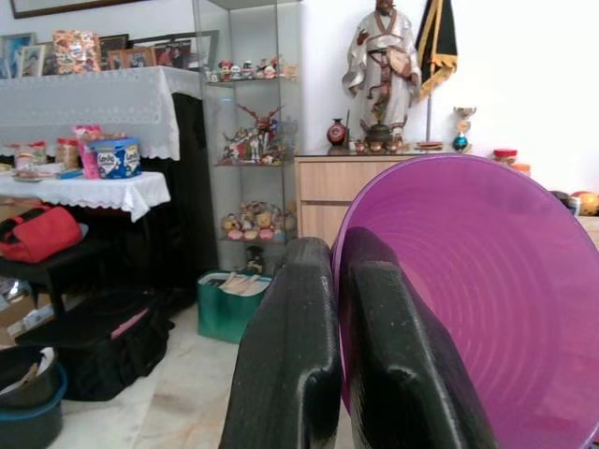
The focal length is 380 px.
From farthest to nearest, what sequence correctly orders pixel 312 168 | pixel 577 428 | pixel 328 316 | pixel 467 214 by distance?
pixel 312 168, pixel 467 214, pixel 577 428, pixel 328 316

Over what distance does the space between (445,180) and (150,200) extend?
156.6 centimetres

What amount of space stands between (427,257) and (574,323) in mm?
50

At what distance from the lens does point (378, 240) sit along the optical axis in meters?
0.09

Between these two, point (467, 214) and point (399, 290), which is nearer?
point (399, 290)

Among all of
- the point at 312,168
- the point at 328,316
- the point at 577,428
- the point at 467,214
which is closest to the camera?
the point at 328,316

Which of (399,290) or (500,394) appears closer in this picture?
(399,290)

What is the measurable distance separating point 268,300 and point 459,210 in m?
0.09

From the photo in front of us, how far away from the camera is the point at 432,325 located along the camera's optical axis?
6.4 cm

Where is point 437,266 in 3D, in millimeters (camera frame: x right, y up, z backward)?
(52, -16, -145)

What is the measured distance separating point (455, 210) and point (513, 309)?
0.129ft

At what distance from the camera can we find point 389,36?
1355mm

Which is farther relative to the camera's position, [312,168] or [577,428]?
[312,168]

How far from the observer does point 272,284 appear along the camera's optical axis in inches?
2.85

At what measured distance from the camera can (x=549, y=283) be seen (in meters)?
0.12

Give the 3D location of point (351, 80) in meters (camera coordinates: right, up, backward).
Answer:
(0.181, 0.537, -1.401)

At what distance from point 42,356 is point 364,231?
4.441 feet

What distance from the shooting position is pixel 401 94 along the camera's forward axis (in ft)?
4.61

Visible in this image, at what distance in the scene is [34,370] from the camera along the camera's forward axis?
110.7cm

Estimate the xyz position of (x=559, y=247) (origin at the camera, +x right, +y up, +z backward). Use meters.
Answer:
(0.080, -0.007, -0.117)

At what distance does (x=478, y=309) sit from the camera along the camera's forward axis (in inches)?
5.37

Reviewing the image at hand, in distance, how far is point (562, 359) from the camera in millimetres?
111

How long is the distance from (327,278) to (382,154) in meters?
1.18
